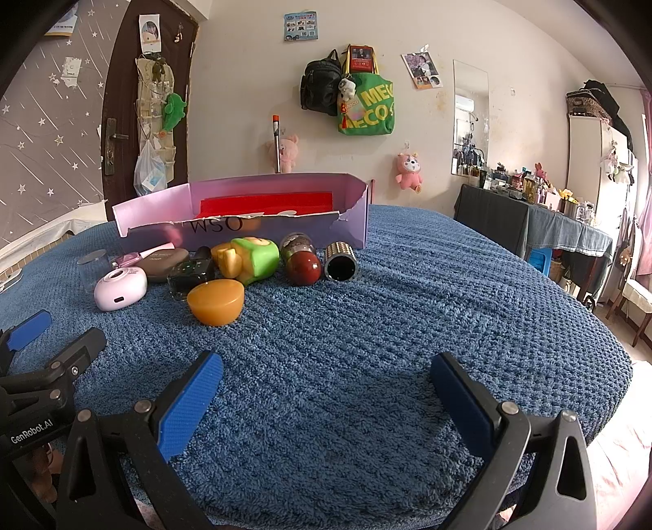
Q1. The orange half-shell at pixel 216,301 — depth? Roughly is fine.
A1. About 136 millimeters.

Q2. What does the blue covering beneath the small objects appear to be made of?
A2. It appears to be made of a soft, textured fabric.

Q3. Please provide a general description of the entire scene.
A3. A group of small, colourful objects and a purple box rest on a round surface covered with textured blue fabric, with black gripper jaws bearing blue pads in the foreground. Behind them is a room with pale walls, where bags, pictures, plush toys and a mirror hang. A dark door stands to the left, and a cloth-covered table crowded with assorted items stands to the right.

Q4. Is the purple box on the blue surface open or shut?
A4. Open

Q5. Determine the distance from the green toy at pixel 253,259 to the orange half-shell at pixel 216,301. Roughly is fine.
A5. It comes to 45 millimeters.

